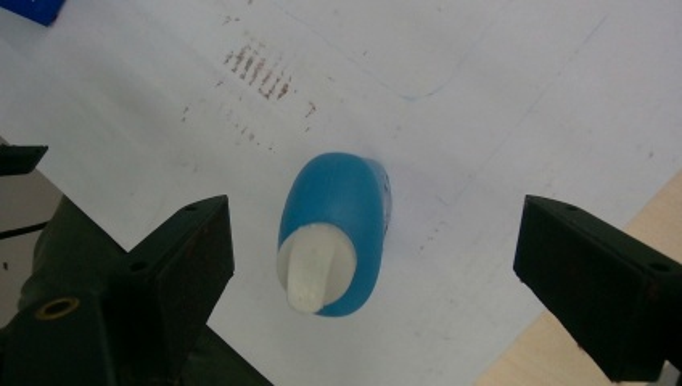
Operator: need width of the blue bottle at (x=336, y=208)
(a) 5cm
(b) 24cm
(c) 11cm
Robot: a
Operator: Camera-to-blue bottle at (x=336, y=208) range?
(a) 10cm
(b) 16cm
Robot: b
Operator: What is the distance between the blue bottle at (x=336, y=208) and the white cap at (x=316, y=258), measured point to point?
(a) 9cm
(b) 4cm
(c) 6cm
(d) 3cm
Robot: d
